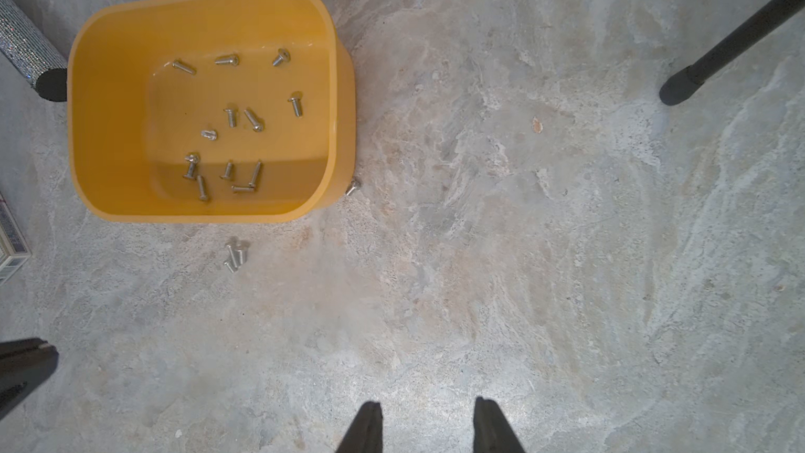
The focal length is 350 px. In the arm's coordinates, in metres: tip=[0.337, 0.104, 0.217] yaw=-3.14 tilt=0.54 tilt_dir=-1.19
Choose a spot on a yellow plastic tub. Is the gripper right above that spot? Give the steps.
Yellow plastic tub: at (144, 109)
Where the gripper would land: (483, 287)
Offset right in the image: about -0.340 m
Offset up in the image: about 0.157 m
Image right, in the arm's axes = (cos(yaw), sin(yaw)) = (cos(-3.14), sin(-3.14)) = (-1.000, -0.002)
Image up, in the arm's axes = (-sin(yaw), cos(yaw)) = (0.002, -1.000)
Move = offset right * image right + offset up * image up = -0.340 * (-1.000, -0.002) + 0.157 * (0.002, -1.000) = (0.340, -0.156) m
Goal = tip + move = (0.337, 0.104) + (0.340, -0.156) = (0.677, -0.052) m
Distance to move = sqrt(0.340^2 + (-0.156)^2) = 0.374 m
Lined up (within 0.02 m)? 0.374 >= 0.02, so no
